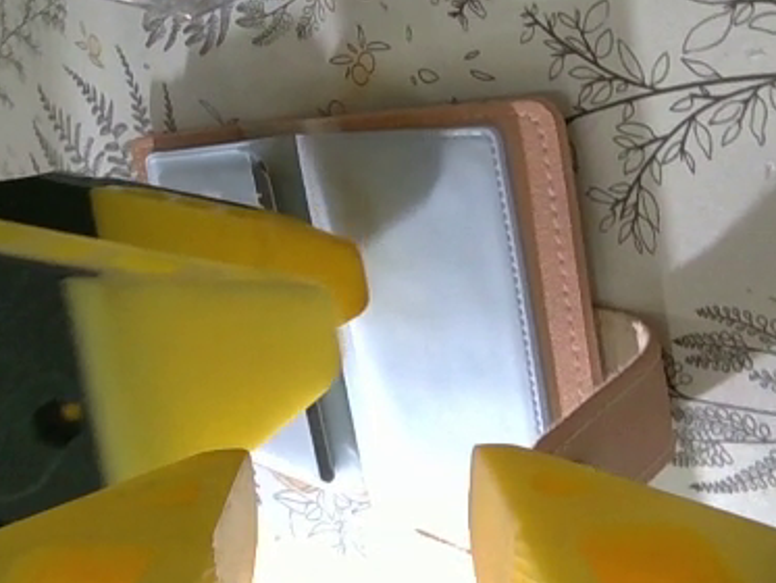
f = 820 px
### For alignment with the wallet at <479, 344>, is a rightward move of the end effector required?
yep

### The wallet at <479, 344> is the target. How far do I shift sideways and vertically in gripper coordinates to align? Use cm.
2.5 to the right, 2.9 down

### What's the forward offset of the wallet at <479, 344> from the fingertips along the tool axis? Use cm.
6.5

